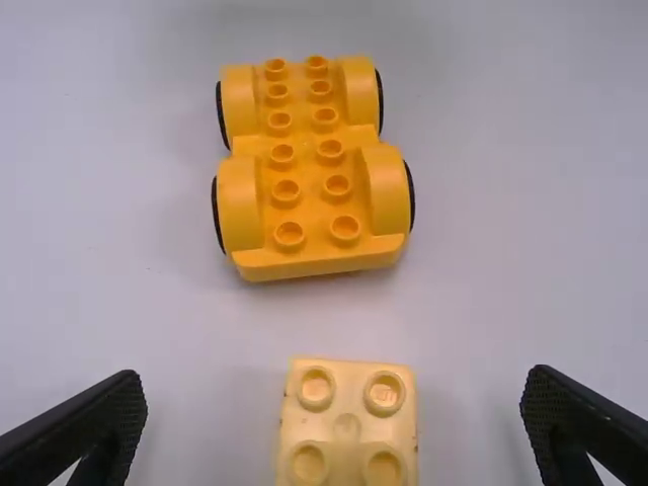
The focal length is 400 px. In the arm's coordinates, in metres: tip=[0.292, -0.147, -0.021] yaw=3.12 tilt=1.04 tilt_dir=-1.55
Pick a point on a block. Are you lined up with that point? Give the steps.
Block: at (347, 430)
Spot straight below the gripper: (334, 390)
Gap right in the picture ≈ 0.002 m
Gap up in the picture ≈ -0.010 m
Picture right, in the arm's axes = (cos(yaw), sin(yaw)) = (cos(3.12), sin(3.12)) = (-1.000, 0.022)
Picture up, in the arm's axes = (-sin(yaw), cos(yaw)) = (-0.022, -1.000)
Move = gap right × picture right + gap up × picture up = 0.002 × (-1.000, 0.022) + (-0.010) × (-0.022, -1.000) = (-0.002, 0.010) m
Target = tip + move = (0.292, -0.147) + (-0.002, 0.010) = (0.290, -0.137) m
Distance to move = √((-0.002)² + 0.010²) = 0.010 m
Lined up (within 0.02 m)? 0.010 < 0.02, so yes
